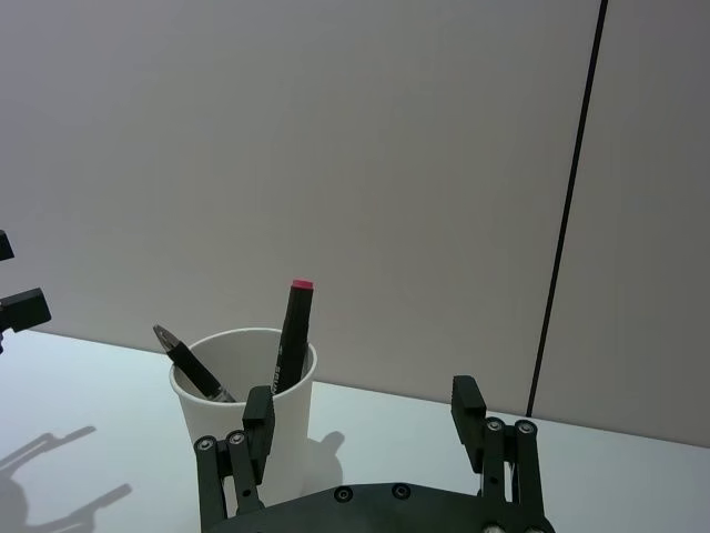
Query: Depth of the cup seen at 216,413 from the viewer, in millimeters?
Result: 222 mm
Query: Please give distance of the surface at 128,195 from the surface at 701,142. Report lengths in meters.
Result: 0.471 m
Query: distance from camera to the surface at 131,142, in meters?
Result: 0.400 m
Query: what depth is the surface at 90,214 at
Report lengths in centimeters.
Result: 44.1 cm
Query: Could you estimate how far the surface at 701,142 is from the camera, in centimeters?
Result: 28.9 cm
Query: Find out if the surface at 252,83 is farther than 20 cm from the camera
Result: yes
